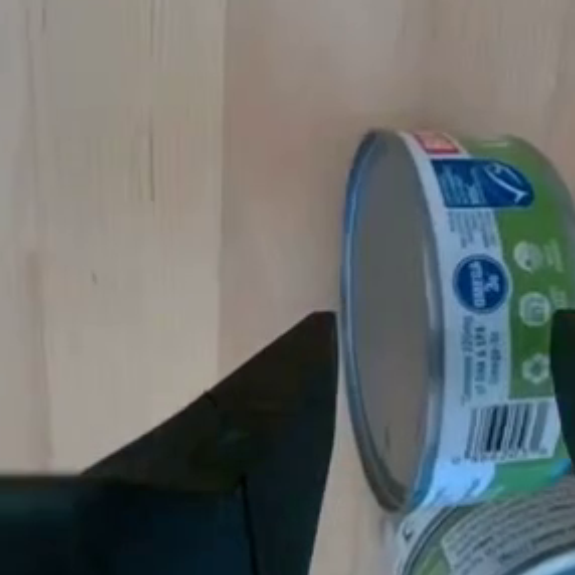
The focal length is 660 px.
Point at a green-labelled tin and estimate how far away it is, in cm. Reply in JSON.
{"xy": [465, 248], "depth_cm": 11.3}
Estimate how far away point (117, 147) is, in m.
0.169
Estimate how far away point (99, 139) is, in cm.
16.7
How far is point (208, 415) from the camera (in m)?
0.070
